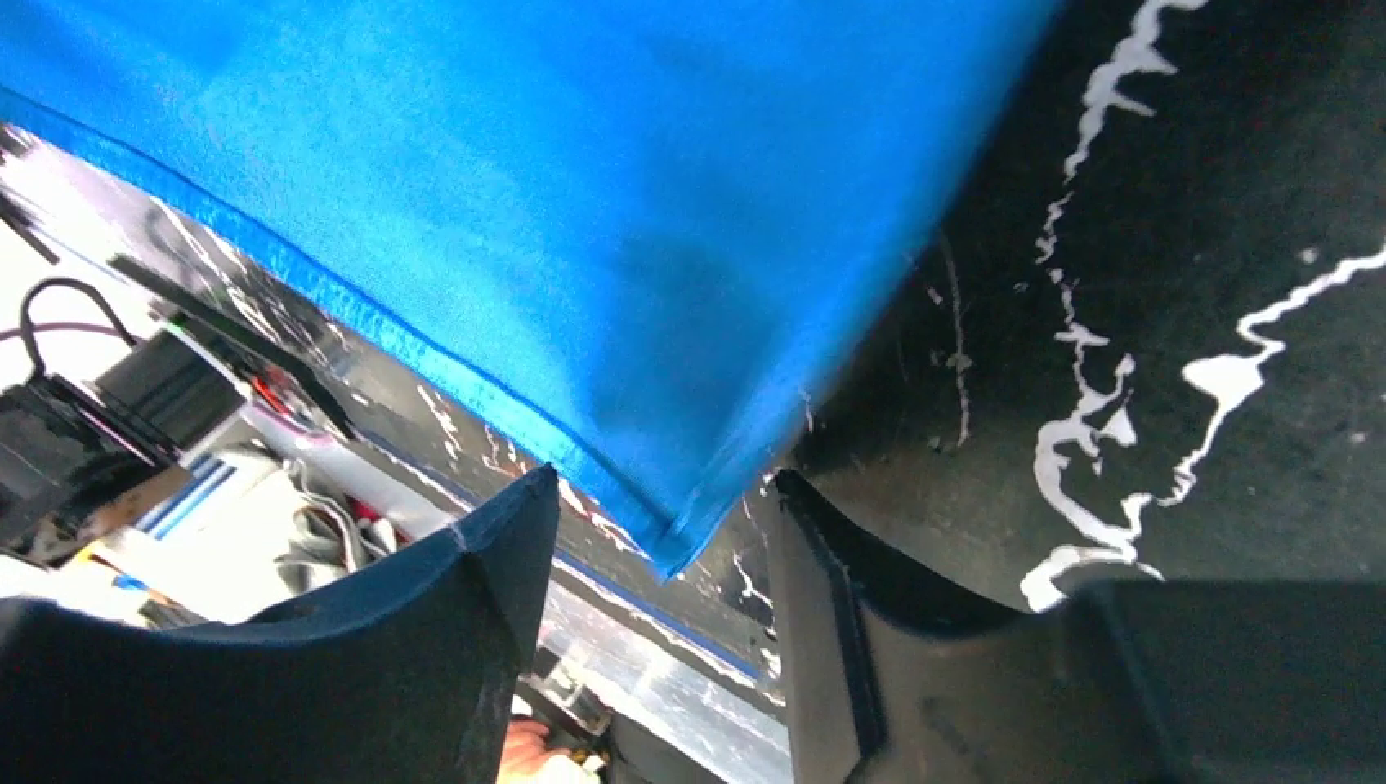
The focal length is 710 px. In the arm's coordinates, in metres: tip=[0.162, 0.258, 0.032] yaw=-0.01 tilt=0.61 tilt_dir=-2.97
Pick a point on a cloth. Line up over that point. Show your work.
Cloth: at (599, 195)
Spot straight below the gripper: (666, 471)
Offset right in the picture ≈ -0.018 m
Offset up in the picture ≈ 0.060 m
Picture right, in the arm's axes = (cos(yaw), sin(yaw)) = (cos(-0.01), sin(-0.01)) = (1.000, -0.010)
Picture up, in the arm's axes = (-sin(yaw), cos(yaw)) = (0.010, 1.000)
Move = offset right * picture right + offset up * picture up = -0.018 * (1.000, -0.010) + 0.060 * (0.010, 1.000) = (-0.017, 0.060) m
New position = tip + move = (0.162, 0.258) + (-0.017, 0.060) = (0.145, 0.318) m
Distance to move = sqrt((-0.017)^2 + 0.060^2) = 0.062 m
Lined up already (within 0.02 m)? 0.062 >= 0.02, so no
